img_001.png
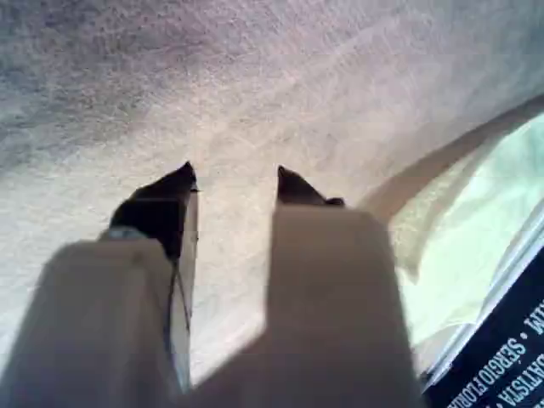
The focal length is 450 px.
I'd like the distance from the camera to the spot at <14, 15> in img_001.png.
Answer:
Maybe 5.4 cm.
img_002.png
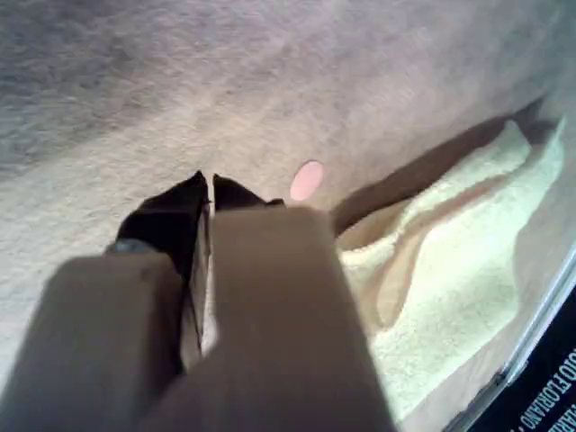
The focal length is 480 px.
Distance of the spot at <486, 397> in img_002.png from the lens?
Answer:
Close to 73.8 cm.
